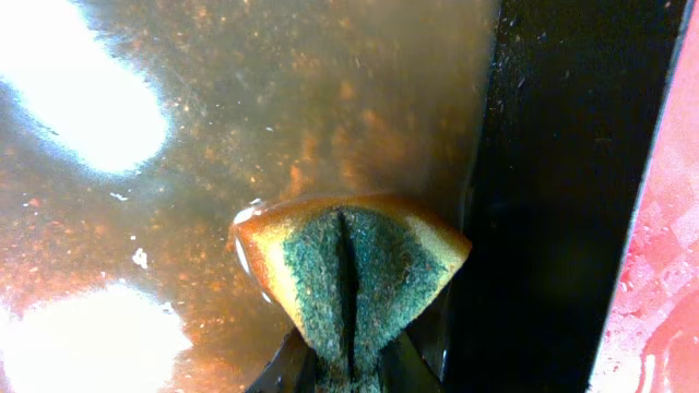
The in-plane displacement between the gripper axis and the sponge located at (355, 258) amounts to 0.2 centimetres to the right and 2.7 centimetres up.
